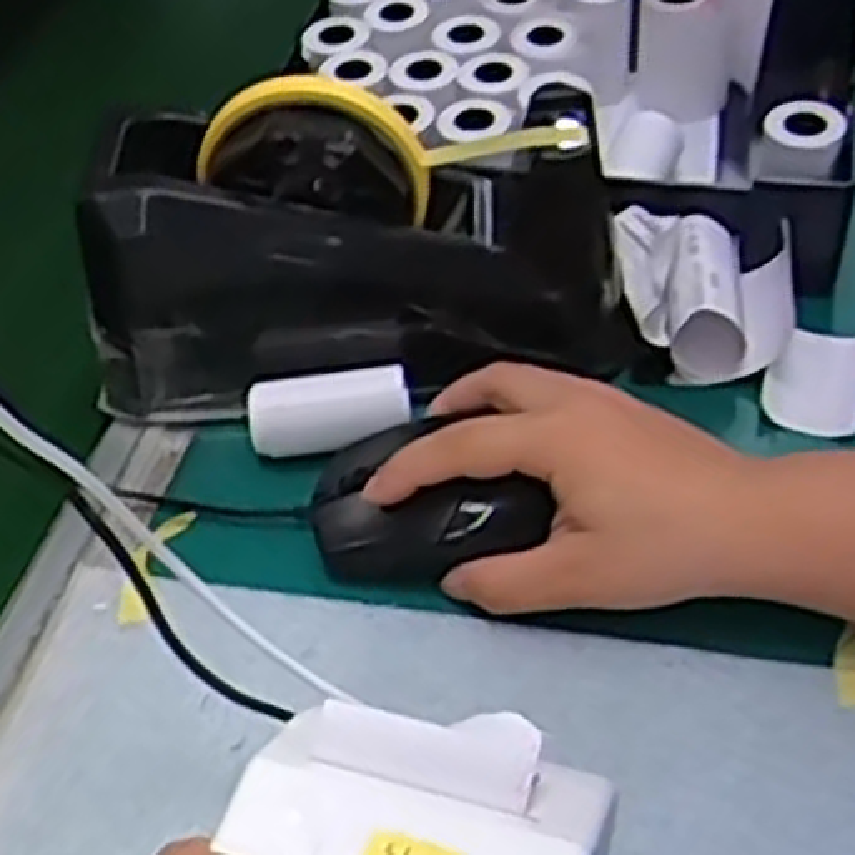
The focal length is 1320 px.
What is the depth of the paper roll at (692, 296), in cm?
52.7
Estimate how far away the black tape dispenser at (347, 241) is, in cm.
50.8
